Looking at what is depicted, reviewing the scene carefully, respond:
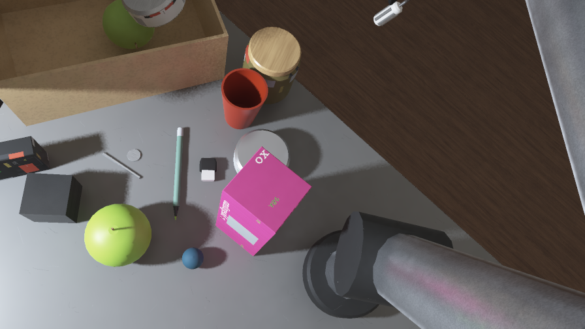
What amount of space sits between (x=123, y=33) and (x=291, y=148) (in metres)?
0.31

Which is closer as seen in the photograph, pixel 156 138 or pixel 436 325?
pixel 436 325

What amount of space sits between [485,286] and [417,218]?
446mm

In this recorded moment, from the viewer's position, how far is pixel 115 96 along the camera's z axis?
64.2cm

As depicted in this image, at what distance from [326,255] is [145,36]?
1.403ft

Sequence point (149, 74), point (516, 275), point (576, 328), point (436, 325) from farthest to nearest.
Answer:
point (149, 74), point (436, 325), point (516, 275), point (576, 328)

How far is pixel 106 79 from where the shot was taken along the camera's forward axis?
0.59m

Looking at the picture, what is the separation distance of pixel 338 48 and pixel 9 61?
147.9cm

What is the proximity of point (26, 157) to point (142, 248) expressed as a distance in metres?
0.19

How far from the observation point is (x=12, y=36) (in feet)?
2.17

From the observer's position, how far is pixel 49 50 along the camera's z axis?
2.184ft

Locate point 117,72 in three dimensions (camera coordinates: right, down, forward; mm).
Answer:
(-238, -126, 585)

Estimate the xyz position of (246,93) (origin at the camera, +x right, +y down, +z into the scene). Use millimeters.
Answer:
(-72, -111, 674)

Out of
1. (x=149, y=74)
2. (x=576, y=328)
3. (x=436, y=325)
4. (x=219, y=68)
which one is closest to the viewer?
(x=576, y=328)

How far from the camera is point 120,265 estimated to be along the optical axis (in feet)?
1.81

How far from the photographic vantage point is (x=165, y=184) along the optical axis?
2.099 feet

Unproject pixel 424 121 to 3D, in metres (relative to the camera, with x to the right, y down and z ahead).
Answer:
(0.577, -0.188, 1.888)

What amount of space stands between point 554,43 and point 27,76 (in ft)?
1.82

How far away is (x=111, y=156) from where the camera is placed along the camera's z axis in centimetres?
63.7

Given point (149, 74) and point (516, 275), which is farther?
point (149, 74)

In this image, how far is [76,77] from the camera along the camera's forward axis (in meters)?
0.56

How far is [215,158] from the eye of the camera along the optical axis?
65.5cm
